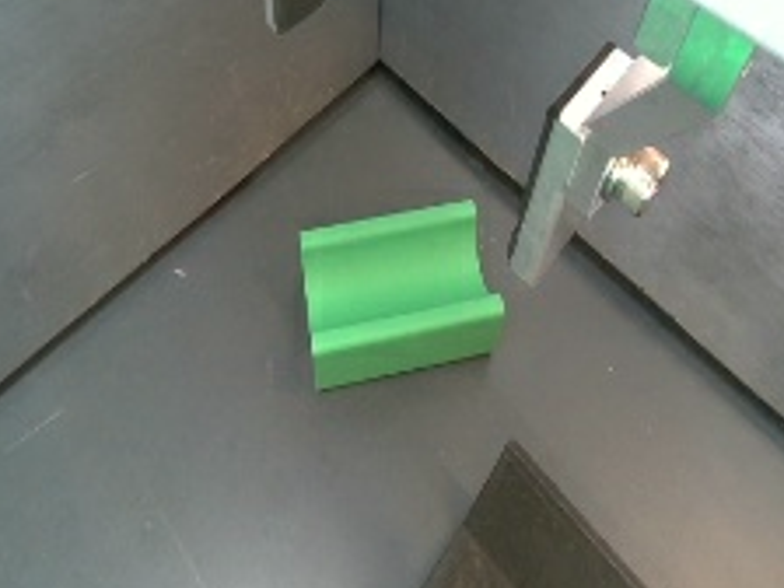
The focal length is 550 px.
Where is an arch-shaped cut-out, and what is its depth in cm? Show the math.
Location: (393, 292)
Edge pixels: (309, 311), (481, 278)
Size in pixels = sqrt((481 - 309)^2 + (311 - 278)^2) = 175 px
True size: about 9.8 cm
Distance = focal length * true size / size in pixels = 550 * 9.8 / 175 = 30.8 cm
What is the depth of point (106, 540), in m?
0.262
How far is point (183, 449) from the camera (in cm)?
28.3
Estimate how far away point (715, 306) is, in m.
0.298
